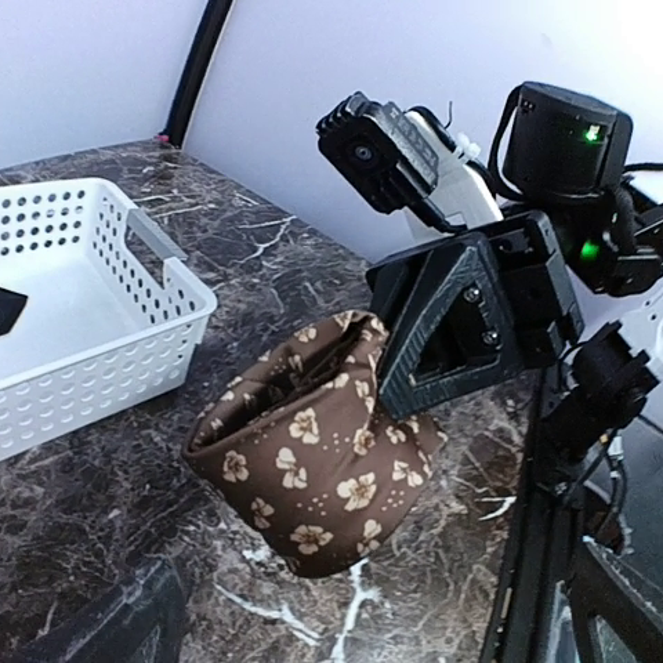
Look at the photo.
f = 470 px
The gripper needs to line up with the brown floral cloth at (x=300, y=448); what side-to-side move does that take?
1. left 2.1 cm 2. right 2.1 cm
1.

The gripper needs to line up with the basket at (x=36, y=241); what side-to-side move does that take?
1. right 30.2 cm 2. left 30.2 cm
2.

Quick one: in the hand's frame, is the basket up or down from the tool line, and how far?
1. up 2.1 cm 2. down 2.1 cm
1.

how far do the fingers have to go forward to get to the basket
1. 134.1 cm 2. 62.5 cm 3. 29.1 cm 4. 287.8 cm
3.

